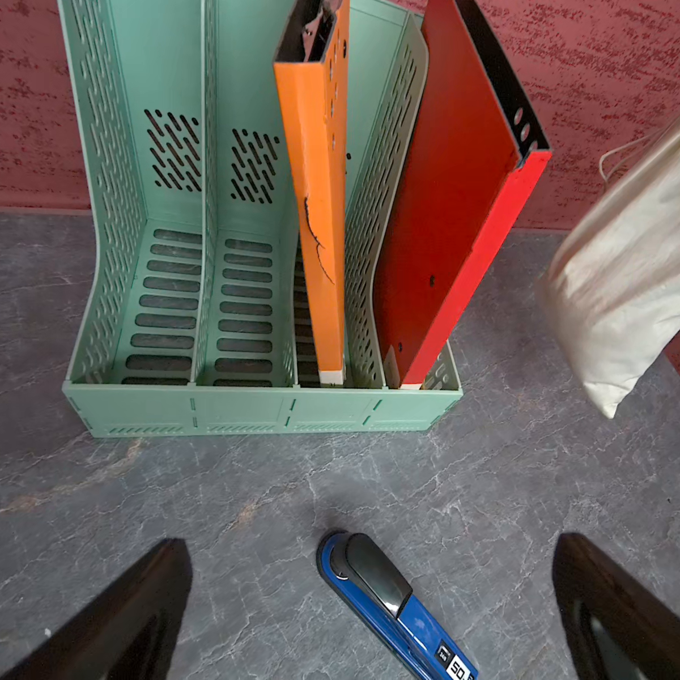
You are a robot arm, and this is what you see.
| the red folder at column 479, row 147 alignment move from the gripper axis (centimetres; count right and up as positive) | 6, 8 |
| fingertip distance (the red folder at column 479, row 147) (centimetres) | 19 |
